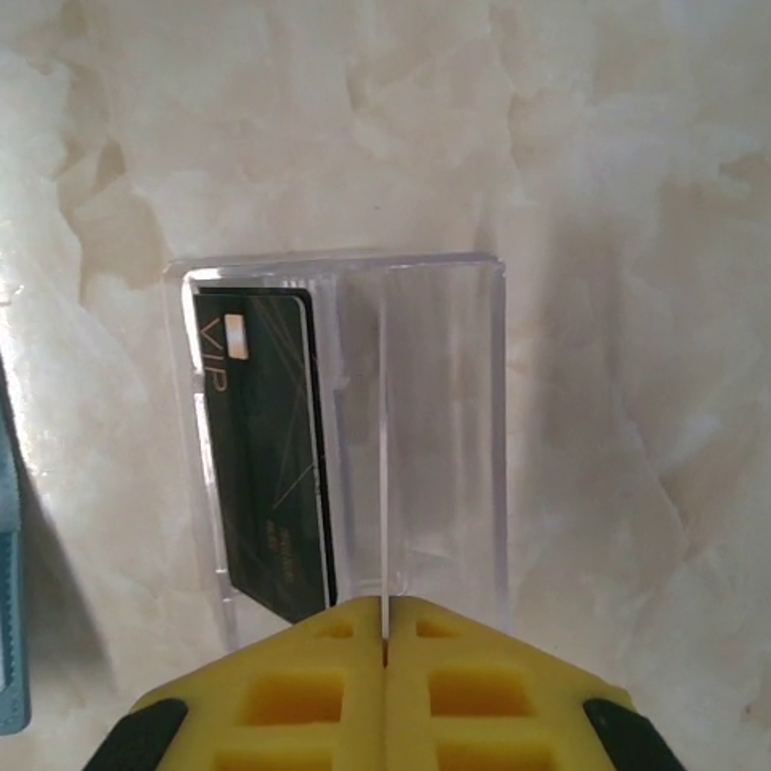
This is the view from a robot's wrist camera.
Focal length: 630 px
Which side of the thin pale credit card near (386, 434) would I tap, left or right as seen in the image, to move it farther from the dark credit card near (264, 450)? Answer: Left
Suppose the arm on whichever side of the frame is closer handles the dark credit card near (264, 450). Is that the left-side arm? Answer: Yes
